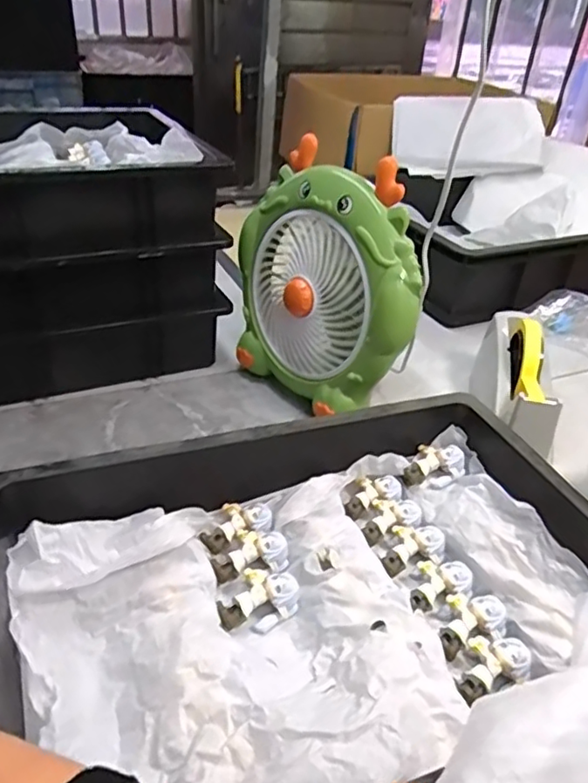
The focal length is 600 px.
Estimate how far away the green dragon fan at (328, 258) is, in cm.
65.8
